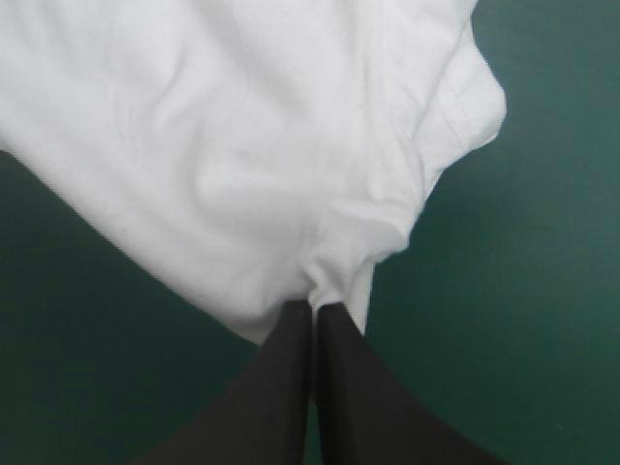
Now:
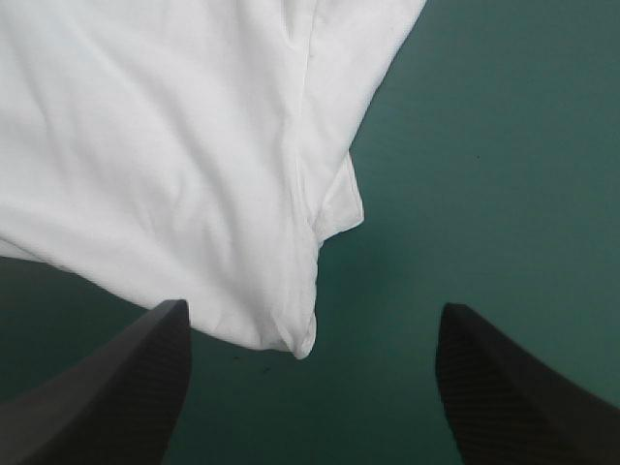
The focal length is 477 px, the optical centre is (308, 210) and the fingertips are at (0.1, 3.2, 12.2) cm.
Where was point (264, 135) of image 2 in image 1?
out of view
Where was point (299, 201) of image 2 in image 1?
[383, 85]
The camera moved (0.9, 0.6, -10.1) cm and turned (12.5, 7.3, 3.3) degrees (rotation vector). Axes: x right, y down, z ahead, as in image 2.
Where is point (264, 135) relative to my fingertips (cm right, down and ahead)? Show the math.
Match in image 1: out of view, so can't triangulate
Depth by eye: about 27.5 cm
Right of the camera = (x - centre x) * depth / focal length = (264 - 308) * 27.5 / 477 = -2.5 cm
Down from the camera = (y - centre y) * depth / focal length = (135 - 210) * 27.5 / 477 = -4.3 cm
From the fingertips = (right, down, depth) - fingertips = (-2.5, -4.3, 27.5) - (0.1, 3.2, 12.2) = (-2.6, -7.5, 15.3) cm
Between the fingers? no
